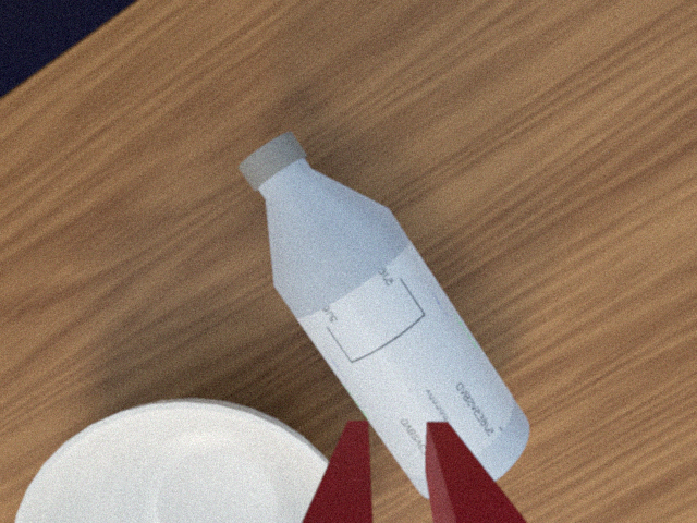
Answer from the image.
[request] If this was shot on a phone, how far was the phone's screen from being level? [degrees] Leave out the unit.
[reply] 9
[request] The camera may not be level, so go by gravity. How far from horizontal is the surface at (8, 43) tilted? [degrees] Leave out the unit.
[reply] 90
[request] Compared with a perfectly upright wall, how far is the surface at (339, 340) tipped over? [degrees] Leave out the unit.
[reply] 57
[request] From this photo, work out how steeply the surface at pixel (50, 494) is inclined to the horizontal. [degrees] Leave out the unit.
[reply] 67
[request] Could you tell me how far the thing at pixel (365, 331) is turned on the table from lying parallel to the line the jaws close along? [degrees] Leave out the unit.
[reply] 56
